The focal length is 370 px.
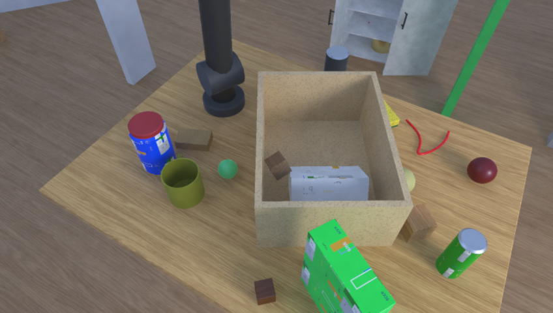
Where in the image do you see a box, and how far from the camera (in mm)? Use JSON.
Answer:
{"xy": [194, 139], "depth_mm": 993}

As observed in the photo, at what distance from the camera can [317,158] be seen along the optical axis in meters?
0.988

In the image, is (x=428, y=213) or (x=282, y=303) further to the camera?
(x=428, y=213)

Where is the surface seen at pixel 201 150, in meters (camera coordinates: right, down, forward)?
(-0.201, -0.015, 1.003)

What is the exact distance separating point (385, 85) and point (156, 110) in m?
1.862

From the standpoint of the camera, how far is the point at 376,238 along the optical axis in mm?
808

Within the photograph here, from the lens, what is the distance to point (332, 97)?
1.004 m

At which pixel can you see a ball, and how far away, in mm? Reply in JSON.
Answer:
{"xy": [227, 169], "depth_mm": 912}

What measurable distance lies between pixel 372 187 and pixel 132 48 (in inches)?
79.90

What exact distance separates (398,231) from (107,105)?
2180mm

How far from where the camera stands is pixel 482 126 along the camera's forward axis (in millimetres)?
2330

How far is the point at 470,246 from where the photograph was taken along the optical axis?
0.693 metres

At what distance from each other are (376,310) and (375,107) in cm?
50.7

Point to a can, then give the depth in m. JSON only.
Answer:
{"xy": [461, 253], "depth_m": 0.707}

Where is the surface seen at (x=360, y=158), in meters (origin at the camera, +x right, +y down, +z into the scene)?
(0.224, 0.004, 0.989)

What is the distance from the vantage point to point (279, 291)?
77.1cm

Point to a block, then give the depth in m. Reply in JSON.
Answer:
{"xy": [265, 291], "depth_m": 0.734}

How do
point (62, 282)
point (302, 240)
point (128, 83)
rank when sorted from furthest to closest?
point (128, 83), point (62, 282), point (302, 240)

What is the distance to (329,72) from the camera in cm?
94.9

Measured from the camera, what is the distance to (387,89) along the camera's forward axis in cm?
254.2

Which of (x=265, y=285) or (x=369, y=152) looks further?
(x=369, y=152)
